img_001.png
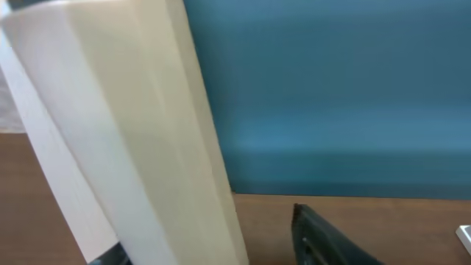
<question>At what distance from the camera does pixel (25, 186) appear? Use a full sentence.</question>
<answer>In camera coordinates, pixel (25, 186) has a depth of 39.6 cm.</answer>
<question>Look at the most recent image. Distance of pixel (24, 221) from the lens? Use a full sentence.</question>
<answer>Looking through the camera, pixel (24, 221) is about 34.3 cm away.</answer>
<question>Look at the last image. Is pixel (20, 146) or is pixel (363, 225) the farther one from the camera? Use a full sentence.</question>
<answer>Measured from the camera, the farther of pixel (20, 146) and pixel (363, 225) is pixel (20, 146).</answer>
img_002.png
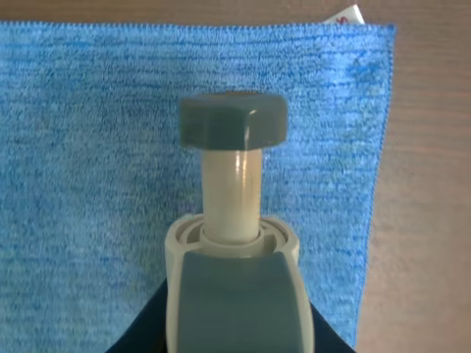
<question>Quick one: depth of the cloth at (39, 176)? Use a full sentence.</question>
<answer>The cloth at (39, 176) has a depth from the camera of 17.2 cm.</answer>
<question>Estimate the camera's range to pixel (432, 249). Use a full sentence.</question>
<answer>The range from the camera to pixel (432, 249) is 18.5 cm.</answer>
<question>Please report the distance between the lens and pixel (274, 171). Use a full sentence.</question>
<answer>From where the picture was taken, pixel (274, 171) is about 17.6 cm away.</answer>
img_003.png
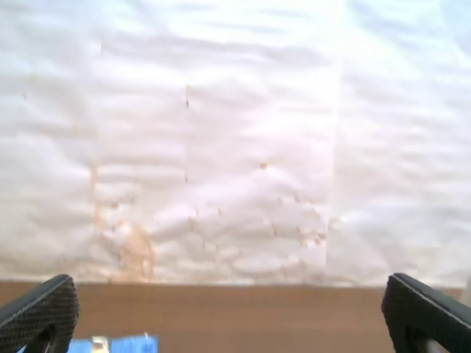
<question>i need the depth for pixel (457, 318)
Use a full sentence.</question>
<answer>Seen from the camera, pixel (457, 318) lies at a depth of 6.7 cm.</answer>
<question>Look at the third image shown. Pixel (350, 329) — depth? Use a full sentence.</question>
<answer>The distance between the lens and pixel (350, 329) is 53.9 cm.</answer>
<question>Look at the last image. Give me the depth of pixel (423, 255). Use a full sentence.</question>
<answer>Pixel (423, 255) sits 71.4 cm from the camera.</answer>
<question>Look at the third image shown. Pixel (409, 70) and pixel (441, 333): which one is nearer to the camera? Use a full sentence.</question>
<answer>Of pixel (409, 70) and pixel (441, 333), the lower depth value goes to pixel (441, 333).</answer>
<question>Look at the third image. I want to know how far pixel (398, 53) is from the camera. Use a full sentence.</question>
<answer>The z-distance from the camera to pixel (398, 53) is 66.0 cm.</answer>
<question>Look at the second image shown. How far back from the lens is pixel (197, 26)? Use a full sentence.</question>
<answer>The picture puts pixel (197, 26) at a depth of 16.7 cm.</answer>
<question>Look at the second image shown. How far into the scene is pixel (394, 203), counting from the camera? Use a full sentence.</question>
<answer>From where the picture was taken, pixel (394, 203) is about 18.2 cm away.</answer>
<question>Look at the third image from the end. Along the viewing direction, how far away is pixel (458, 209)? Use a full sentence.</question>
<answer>The depth of pixel (458, 209) is 29.2 cm.</answer>
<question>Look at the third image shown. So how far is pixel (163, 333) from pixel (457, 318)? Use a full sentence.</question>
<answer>Going straight from pixel (163, 333) to pixel (457, 318) covers 49.9 cm.</answer>
